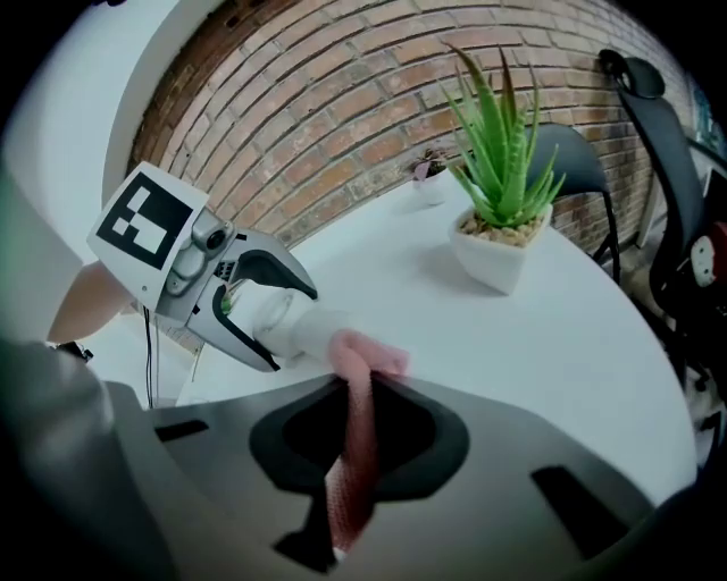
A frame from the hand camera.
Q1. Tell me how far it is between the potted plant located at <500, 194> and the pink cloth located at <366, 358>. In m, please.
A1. Around 0.122 meters.

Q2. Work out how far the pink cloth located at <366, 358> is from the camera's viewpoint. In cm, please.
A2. Around 10.7 centimeters.

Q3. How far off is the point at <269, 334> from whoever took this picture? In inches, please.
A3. Around 5.7 inches.

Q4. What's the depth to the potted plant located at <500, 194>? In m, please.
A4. Around 0.068 meters.

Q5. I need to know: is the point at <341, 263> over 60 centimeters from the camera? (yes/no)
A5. No.

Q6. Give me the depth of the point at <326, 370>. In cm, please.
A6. Around 14.1 centimeters.

